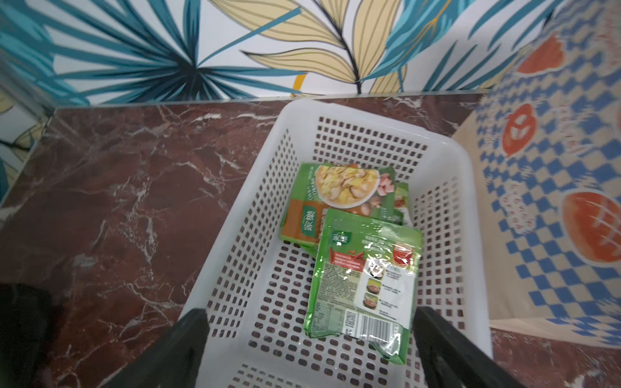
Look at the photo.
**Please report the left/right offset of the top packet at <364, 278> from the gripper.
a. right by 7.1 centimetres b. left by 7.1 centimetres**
a. right by 7.1 centimetres

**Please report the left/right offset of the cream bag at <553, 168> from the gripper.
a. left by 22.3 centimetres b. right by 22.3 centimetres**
b. right by 22.3 centimetres

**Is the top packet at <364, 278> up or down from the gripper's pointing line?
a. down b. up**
a. down

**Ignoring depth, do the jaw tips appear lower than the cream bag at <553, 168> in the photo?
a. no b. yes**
b. yes

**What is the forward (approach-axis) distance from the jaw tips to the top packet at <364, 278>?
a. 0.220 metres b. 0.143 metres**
b. 0.143 metres

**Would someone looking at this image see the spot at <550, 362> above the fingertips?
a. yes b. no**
b. no

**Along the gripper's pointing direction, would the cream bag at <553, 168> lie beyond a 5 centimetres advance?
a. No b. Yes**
b. Yes

